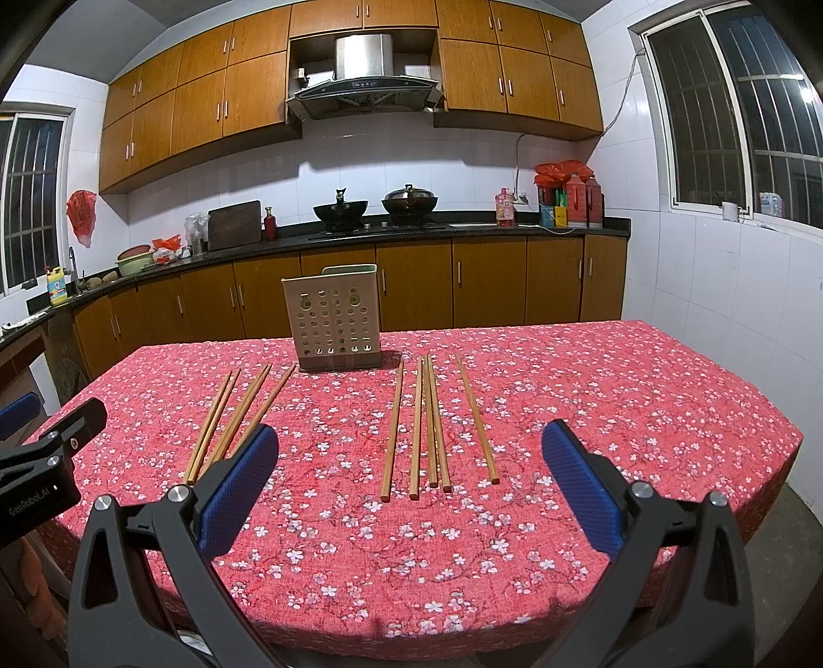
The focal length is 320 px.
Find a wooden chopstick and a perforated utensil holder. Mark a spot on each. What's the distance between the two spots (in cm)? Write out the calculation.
Wooden chopstick: at (418, 390), depth ≈ 39.6 cm
Perforated utensil holder: at (333, 307), depth ≈ 43.5 cm
Gap in the image plane ≈ 16.1 cm
Depth gap = 43.5 − 39.6 = 3.9 cm
Straight-line distance = √(gap in the image plane² + depth gap²) = √(16.1² + 3.9²) = 16.6 cm
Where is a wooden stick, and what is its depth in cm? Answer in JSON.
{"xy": [476, 411], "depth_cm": 34.7}
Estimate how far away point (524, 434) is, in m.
0.305
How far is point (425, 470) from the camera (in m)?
0.272
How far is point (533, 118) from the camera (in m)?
1.549
